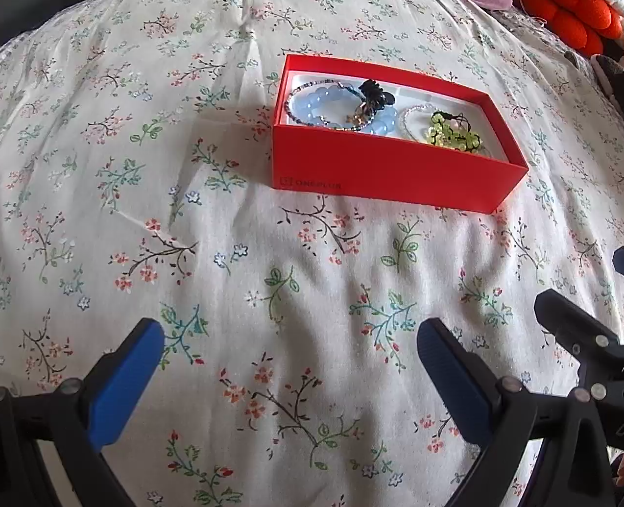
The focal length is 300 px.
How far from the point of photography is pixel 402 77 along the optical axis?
205 millimetres

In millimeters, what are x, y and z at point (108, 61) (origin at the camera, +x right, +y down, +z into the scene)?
(-247, -235, 252)

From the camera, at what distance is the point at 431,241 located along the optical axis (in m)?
0.200

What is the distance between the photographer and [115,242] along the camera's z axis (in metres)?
0.169

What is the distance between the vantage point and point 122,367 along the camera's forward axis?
0.233ft

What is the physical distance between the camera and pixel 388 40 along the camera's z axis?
30.0cm

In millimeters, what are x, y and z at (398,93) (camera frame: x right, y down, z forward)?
(71, -125, 208)

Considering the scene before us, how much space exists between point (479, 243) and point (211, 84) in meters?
0.267

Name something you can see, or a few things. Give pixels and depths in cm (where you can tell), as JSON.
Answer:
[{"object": "floral bedspread", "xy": [252, 271], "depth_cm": 17.9}, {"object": "pale blue bead bracelet", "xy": [319, 107]}, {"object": "red open box", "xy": [380, 173], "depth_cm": 18.6}, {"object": "green bead bracelet", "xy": [453, 134]}, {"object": "black clip", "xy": [375, 93], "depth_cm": 18.1}]

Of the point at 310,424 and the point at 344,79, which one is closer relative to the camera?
the point at 310,424

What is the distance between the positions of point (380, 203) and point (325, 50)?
19.8cm

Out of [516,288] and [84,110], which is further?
[84,110]

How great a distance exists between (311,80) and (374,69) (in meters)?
0.052

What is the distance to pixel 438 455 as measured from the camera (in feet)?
0.454

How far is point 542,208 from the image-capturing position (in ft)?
0.733

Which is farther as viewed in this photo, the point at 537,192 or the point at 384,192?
the point at 537,192

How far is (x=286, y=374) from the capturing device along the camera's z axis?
15.6 cm

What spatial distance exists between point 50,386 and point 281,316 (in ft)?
0.526
